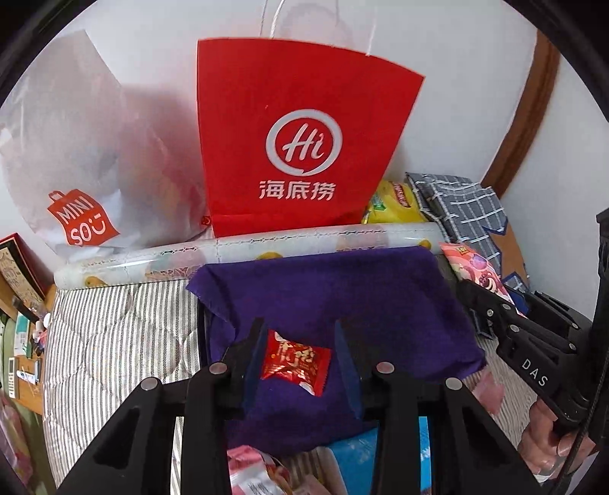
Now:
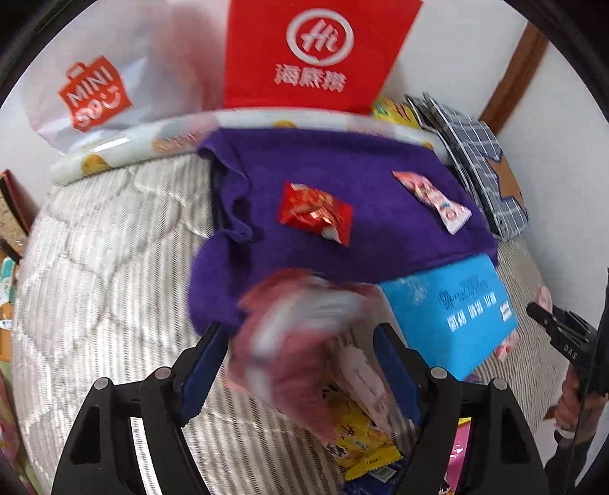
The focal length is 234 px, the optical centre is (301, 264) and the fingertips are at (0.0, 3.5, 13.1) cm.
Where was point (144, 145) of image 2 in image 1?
[138, 274]
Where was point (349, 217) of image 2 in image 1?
[327, 363]
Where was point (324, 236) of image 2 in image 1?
[301, 386]
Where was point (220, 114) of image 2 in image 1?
[206, 248]
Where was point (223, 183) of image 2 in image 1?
[213, 326]
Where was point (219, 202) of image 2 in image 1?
[209, 353]
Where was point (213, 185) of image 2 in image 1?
[203, 329]
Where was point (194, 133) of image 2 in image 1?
[182, 268]
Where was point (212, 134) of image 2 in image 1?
[199, 270]
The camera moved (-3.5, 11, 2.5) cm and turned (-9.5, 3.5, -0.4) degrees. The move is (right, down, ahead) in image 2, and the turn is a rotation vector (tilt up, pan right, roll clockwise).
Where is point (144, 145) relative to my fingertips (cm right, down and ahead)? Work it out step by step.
Match in image 1: (138, 274)
Lens distortion: too large to triangulate
Depth by eye ≈ 20.0 cm
Right of the camera ≈ -18.2 cm
Down from the camera ≈ -13.8 cm
Offset = (right, down, depth) − fingertips = (-18.2, -13.8, 20.0) − (0.0, 3.5, 13.1) = (-18.2, -17.3, 6.9) cm
Would the fingertips close on that exact spot? no
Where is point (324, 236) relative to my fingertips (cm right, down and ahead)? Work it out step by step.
Match in image 1: (301, 386)
Lens distortion: too large to triangulate
Depth by eye ≈ 20.6 cm
Right of the camera = (x − centre x) × depth / focal length = (324 − 301) × 20.6 / 234 = 2.0 cm
Down from the camera = (y − centre y) × depth / focal length = (236 − 264) × 20.6 / 234 = -2.5 cm
Offset = (right, down, depth) − fingertips = (2.0, -2.5, 20.6) − (0.0, 3.5, 13.1) = (2.0, -6.0, 7.5) cm
Would the fingertips close on that exact spot? no
